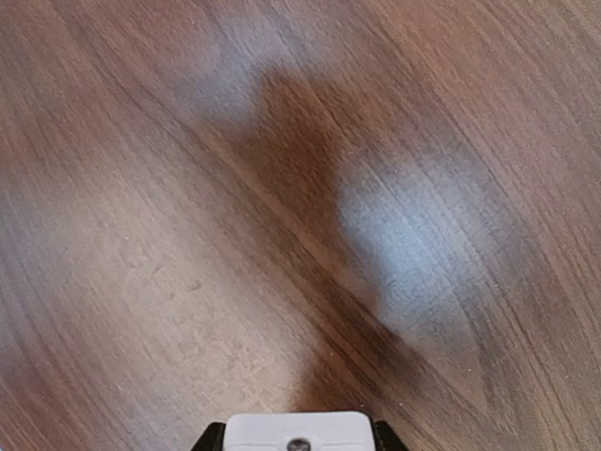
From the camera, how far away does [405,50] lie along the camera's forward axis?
0.14 meters

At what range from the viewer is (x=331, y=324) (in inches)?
5.58

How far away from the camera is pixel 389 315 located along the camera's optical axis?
13.9 centimetres

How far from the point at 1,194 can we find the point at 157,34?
0.12m

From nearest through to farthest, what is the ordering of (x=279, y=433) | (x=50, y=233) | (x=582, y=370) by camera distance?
(x=279, y=433)
(x=582, y=370)
(x=50, y=233)

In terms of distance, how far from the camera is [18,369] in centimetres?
16.4

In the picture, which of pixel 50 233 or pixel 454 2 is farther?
pixel 50 233

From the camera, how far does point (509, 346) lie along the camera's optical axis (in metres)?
0.13

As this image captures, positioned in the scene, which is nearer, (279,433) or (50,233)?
(279,433)

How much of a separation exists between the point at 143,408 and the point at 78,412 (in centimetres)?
4.5

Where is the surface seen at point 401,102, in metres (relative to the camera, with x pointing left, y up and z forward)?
(-0.038, 0.046, 0.136)

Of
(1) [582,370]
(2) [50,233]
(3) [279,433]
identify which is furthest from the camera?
(2) [50,233]

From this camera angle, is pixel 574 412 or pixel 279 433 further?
pixel 574 412

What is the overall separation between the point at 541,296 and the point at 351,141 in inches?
3.88

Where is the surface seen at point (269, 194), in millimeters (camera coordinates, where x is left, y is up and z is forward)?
(12, 12, 143)

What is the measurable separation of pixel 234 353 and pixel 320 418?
0.237ft

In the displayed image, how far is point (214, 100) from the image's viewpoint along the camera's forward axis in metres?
0.14

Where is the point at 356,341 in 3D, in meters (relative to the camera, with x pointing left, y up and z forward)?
(-0.021, -0.044, 0.141)

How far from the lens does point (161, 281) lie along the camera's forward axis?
0.491 feet

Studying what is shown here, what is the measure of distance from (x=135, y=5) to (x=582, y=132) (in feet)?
0.68

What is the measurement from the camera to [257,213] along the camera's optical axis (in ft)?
0.47

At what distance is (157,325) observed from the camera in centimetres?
15.1

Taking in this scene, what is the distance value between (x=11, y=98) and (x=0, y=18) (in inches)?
2.60
